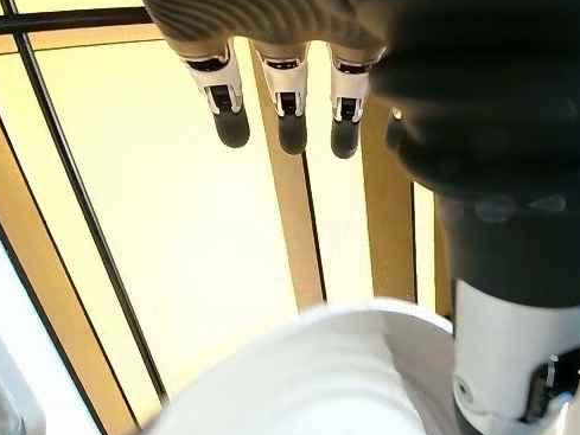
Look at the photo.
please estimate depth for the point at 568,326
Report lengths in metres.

Around 0.061m

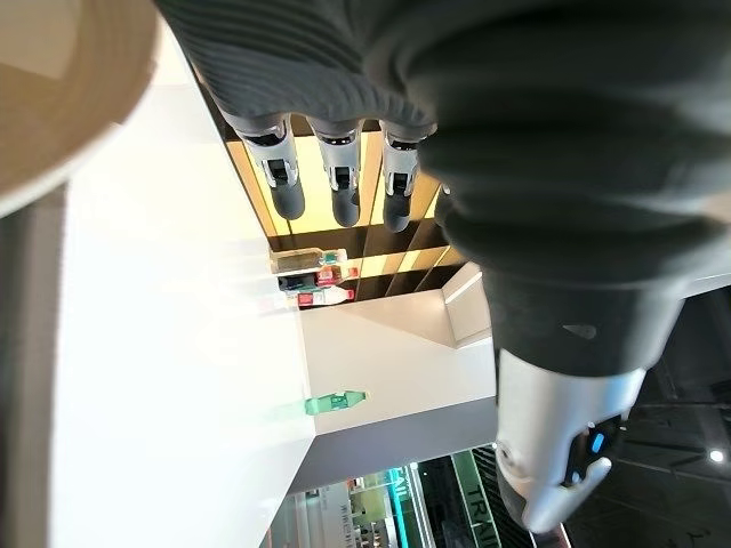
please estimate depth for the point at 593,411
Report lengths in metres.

Around 0.073m

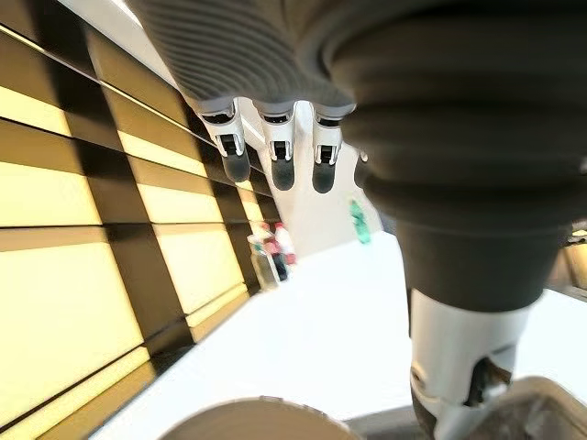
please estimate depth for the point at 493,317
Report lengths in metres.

Around 0.066m

